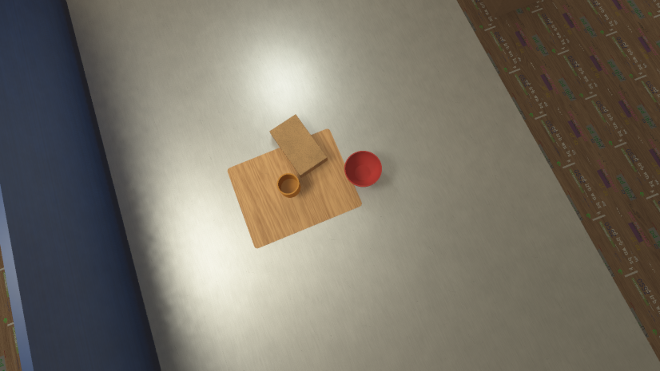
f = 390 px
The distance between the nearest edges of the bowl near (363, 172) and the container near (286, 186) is 128 millimeters.
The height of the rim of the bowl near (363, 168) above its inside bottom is 42 millimeters.
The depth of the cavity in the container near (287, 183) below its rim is 41 millimeters.
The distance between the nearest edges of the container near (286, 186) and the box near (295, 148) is 11 millimeters.
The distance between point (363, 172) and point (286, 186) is 223 millimeters.
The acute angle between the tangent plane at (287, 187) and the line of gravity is 90 deg.
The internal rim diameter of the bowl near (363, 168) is 98 millimeters.
